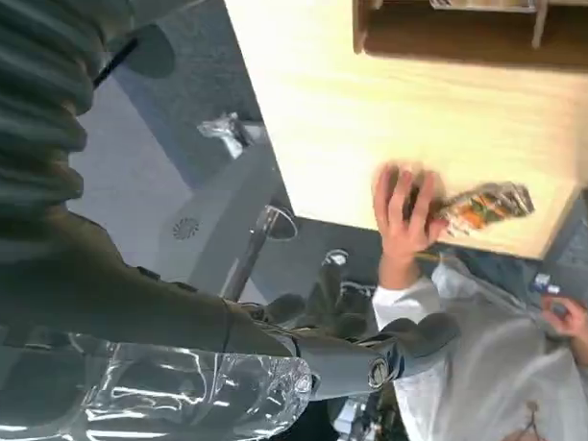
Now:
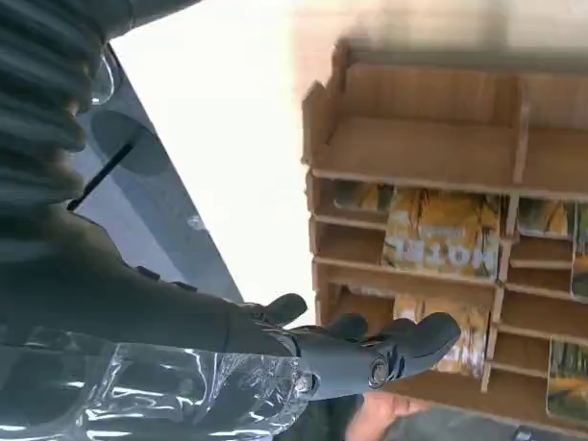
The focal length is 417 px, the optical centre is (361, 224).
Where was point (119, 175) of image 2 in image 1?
[124, 78]
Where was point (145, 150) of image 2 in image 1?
[151, 48]
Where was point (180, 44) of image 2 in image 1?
out of view
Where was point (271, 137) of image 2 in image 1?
out of view
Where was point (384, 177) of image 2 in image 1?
out of view
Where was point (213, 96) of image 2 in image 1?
out of view
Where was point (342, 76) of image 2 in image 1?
out of view
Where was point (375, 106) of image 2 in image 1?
out of view
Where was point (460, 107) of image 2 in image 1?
out of view
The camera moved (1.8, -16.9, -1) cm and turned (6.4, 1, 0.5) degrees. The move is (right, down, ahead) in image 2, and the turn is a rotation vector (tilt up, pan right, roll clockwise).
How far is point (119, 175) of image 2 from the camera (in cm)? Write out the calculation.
In image 1: (124, 78)
Lens distortion: small
With the camera's turn undone = (124, 78) rotated by (-6.4, -1, -0.5) degrees = (121, 129)
Shift in y = 129 - 175 = -46 px
Pixels from centre = 129 - 224 = -95 px
Depth = (focal length * move down - pixels from centre * move ahead) / shift = (417 * (-16.9) - (-95) * (-1)) / (-46) = (-7047.3 - 95) / (-46) = -7142.3 / (-46) = 155.3 cm
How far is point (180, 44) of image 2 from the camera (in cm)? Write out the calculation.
In image 1: out of view, so can't triangulate
Depth by eye ≈ 25.8 cm
